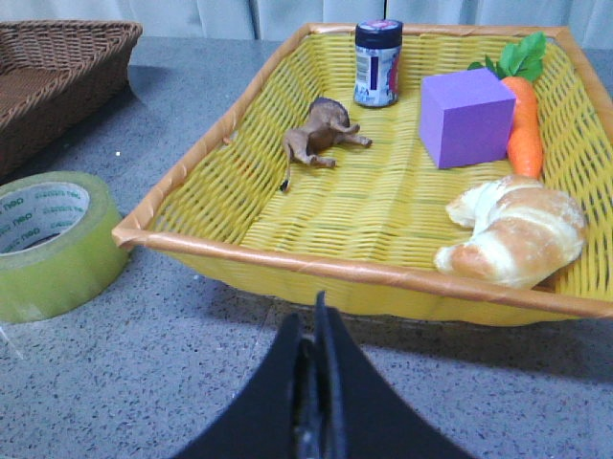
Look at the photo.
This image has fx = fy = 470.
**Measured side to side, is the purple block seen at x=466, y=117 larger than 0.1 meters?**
no

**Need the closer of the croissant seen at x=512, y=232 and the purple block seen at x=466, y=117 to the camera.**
croissant

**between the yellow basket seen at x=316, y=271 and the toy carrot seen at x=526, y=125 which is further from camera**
toy carrot

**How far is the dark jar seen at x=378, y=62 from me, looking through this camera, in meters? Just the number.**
0.470

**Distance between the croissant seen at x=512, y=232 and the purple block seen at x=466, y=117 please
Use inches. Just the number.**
5.6

